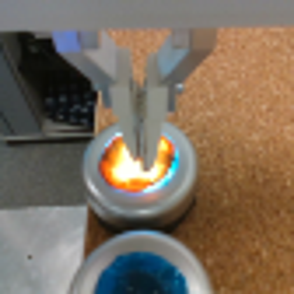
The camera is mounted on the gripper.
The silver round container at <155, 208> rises 4.0cm from the table.
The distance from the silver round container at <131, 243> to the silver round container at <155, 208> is 2.4cm.
